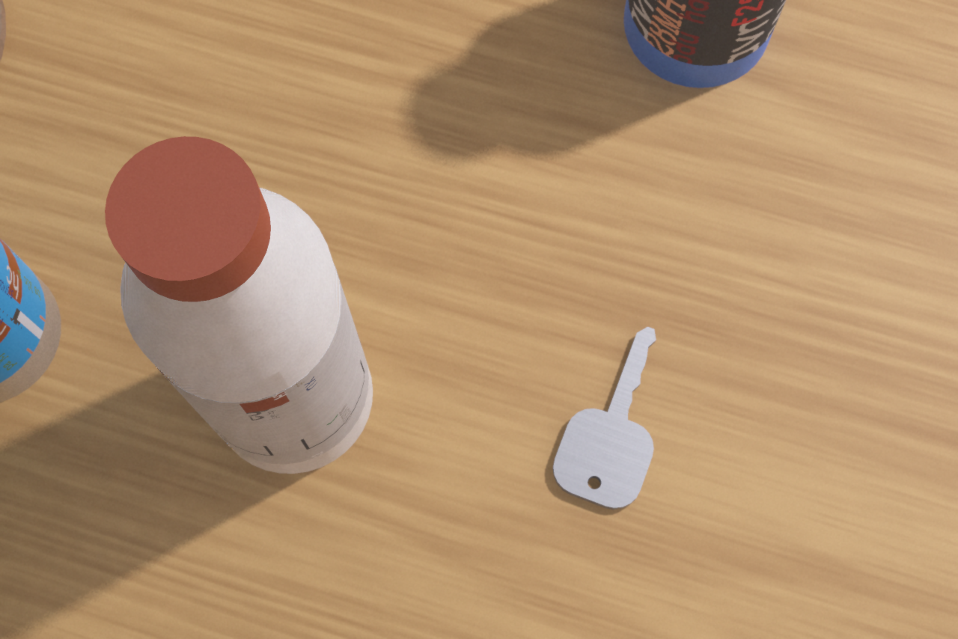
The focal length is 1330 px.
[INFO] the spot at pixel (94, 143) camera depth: 424 mm
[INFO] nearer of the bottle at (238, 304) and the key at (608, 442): the bottle
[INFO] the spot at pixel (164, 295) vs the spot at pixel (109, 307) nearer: the spot at pixel (164, 295)
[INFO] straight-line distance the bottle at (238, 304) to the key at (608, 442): 152 mm
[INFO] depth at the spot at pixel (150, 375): 401 mm
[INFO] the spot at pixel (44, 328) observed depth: 391 mm
